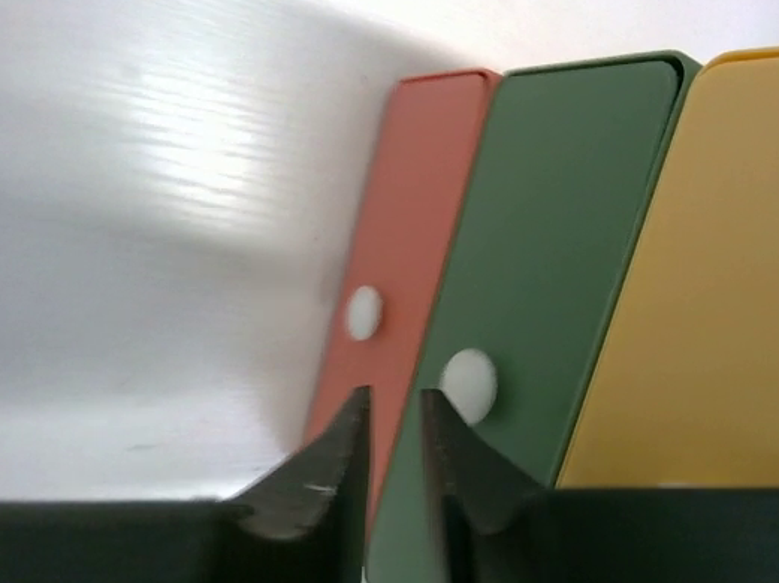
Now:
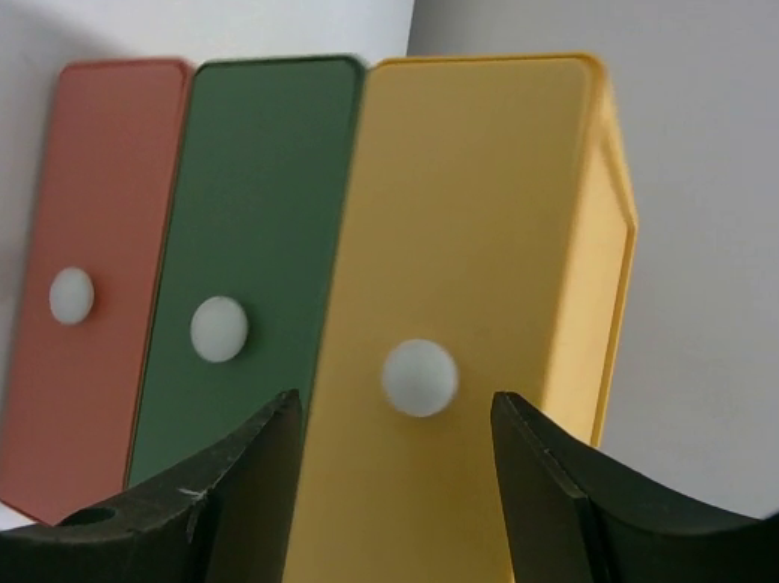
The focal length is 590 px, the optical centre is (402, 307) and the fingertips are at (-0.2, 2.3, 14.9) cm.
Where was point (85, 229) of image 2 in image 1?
[385, 249]
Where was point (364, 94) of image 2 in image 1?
[684, 102]
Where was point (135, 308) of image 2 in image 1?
[409, 338]
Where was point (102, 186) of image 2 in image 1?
[403, 206]
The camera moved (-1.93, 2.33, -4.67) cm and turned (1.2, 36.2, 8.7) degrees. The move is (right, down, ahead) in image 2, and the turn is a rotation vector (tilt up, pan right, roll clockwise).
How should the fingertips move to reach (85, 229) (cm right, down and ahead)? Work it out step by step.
In image 1: (385, 249)
Lens distortion: small
With the camera's turn undone = (385, 249) rotated by (-1.2, -36.2, -8.7) degrees = (-66, 286)
Parallax in x = -66 - 85 = -151 px
Pixels from centre = -66 - 402 = -468 px
Depth = (focal length * move right - pixels from centre * move ahead) / parallax = (590 * (-1.93) - (-468) * (-4.67)) / (-151) = (-1138.7 - 2185.56) / (-151) = -3324.26 / (-151) = 22.0 cm
Right of the camera = (x - centre x) * depth / focal length = (85 - 402) * 22.0 / 590 = -11.8 cm
Down from the camera = (y - centre y) * depth / focal length = (229 - 307) * 22.0 / 590 = -2.9 cm
From the fingertips = (right, down, depth) - fingertips = (-11.8, -2.9, 22.0) - (-0.2, 2.3, 14.9) = (-11.6, -5.2, 7.1) cm
Is that point where the fingertips would close? no
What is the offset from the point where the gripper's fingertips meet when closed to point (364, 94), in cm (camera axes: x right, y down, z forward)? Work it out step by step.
In image 1: (684, 102)
Lens distortion: small
With the camera's turn undone = (684, 102) rotated by (-1.2, -36.2, -8.7) degrees = (261, 120)
Parallax in x = 261 - 364 = -103 px
Pixels from centre = 261 - 402 = -141 px
Depth = (focal length * move right - pixels from centre * move ahead) / parallax = (590 * (-1.93) - (-141) * (-4.67)) / (-103) = (-1138.7 - 658.47) / (-103) = -1797.17 / (-103) = 17.4 cm
Right of the camera = (x - centre x) * depth / focal length = (364 - 402) * 17.4 / 590 = -1.1 cm
Down from the camera = (y - centre y) * depth / focal length = (94 - 307) * 17.4 / 590 = -6.3 cm
From the fingertips = (right, down, depth) - fingertips = (-1.1, -6.3, 17.4) - (-0.2, 2.3, 14.9) = (-0.9, -8.6, 2.5) cm
Is that point where the fingertips would close? no
